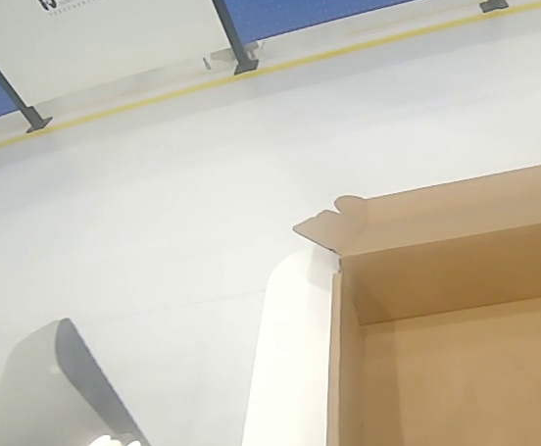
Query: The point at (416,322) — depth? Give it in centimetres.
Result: Approximately 38.6 cm.
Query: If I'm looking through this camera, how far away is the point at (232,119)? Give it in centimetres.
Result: Close to 273.3 cm.
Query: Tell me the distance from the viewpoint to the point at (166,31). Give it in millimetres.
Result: Depth: 3231 mm.
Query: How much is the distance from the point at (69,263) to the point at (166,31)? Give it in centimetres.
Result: ~167.7 cm
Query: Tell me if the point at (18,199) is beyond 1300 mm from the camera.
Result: yes
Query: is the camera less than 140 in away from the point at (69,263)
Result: yes
